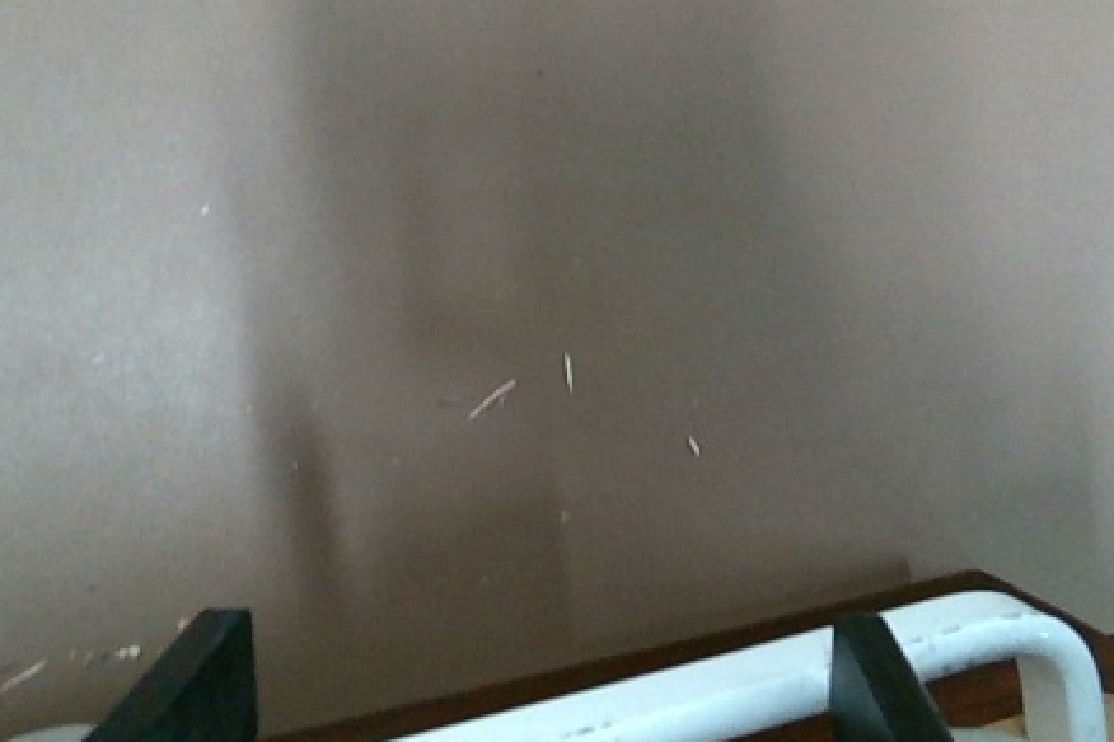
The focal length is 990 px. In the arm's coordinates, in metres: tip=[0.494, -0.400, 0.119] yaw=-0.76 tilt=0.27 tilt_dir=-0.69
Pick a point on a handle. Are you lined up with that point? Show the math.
Handle: at (624, 728)
Where the gripper would land: (454, 452)
Gap right in the picture ≈ 0.010 m
Gap up in the picture ≈ -0.010 m
Picture right, in the arm's axes = (cos(yaw), sin(yaw)) = (cos(-0.76), sin(-0.76)) = (0.725, -0.689)
Picture up, in the arm's axes = (-sin(yaw), cos(yaw)) = (0.689, 0.725)
Move = gap right * picture right + gap up * picture up = 0.010 * (0.725, -0.689) + (-0.010) * (0.689, 0.725) = (0.000, -0.014) m
New position = tip + move = (0.494, -0.400) + (0.000, -0.014) = (0.494, -0.414) m
Length of the move = sqrt(0.000^2 + (-0.014)^2) = 0.014 m
Lined up (within 0.02 m)? 0.014 < 0.02, so yes
